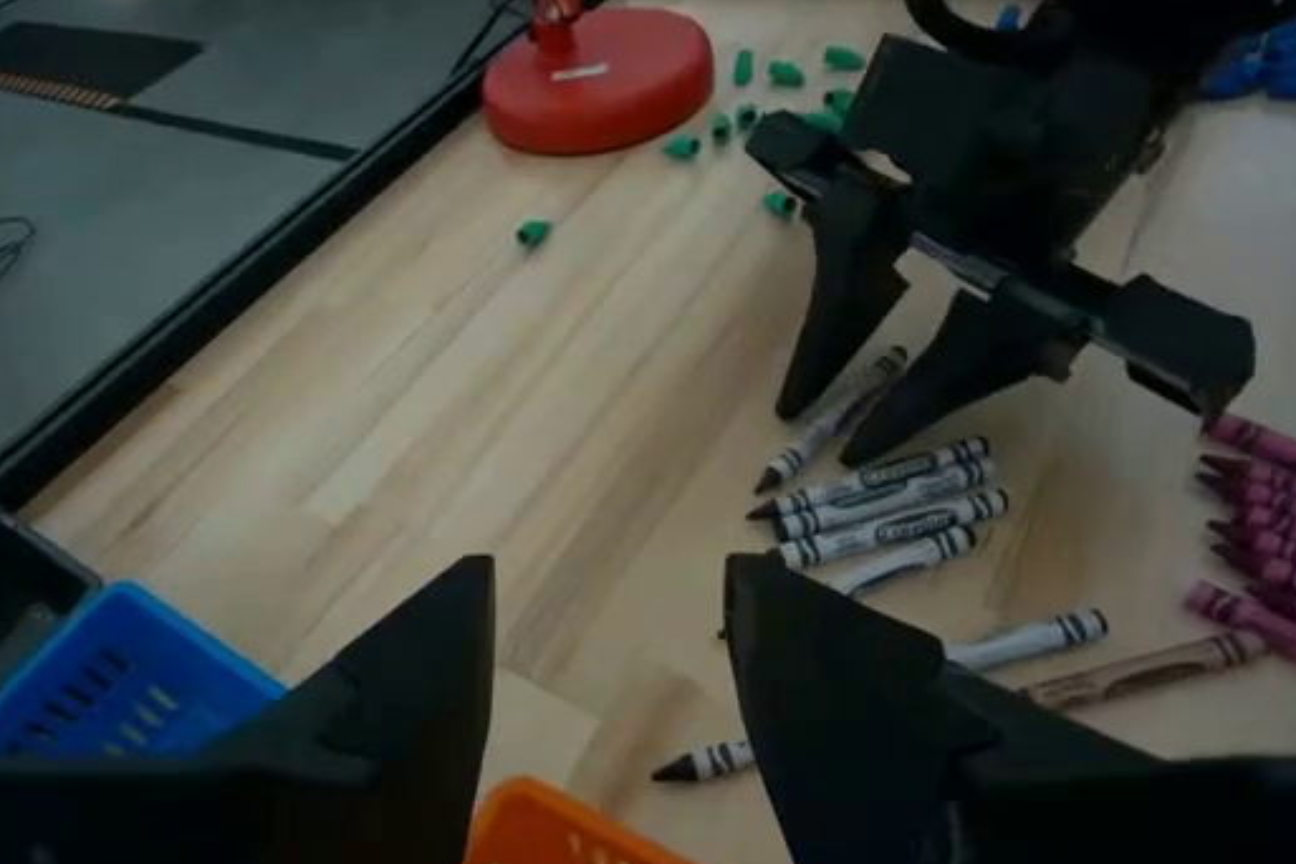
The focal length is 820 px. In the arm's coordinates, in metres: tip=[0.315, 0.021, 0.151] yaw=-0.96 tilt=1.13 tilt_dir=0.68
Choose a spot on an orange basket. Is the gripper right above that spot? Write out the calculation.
Orange basket: at (569, 840)
Where the gripper would land: (663, 855)
Offset right in the picture: about -0.022 m
Offset up in the picture: about 0.008 m
Picture right, in the arm's axes = (cos(yaw), sin(yaw)) = (cos(-0.96), sin(-0.96)) = (0.574, -0.819)
Picture up, in the arm's axes = (-sin(yaw), cos(yaw)) = (0.819, 0.574)
Move = offset right * picture right + offset up * picture up = -0.022 * (0.574, -0.819) + 0.008 * (0.819, 0.574) = (-0.006, 0.023) m
Goal = tip + move = (0.315, 0.021) + (-0.006, 0.023) = (0.309, 0.044) m
Distance to move = sqrt((-0.006)^2 + 0.023^2) = 0.024 m
Lined up (within 0.02 m)? 0.024 >= 0.02, so no
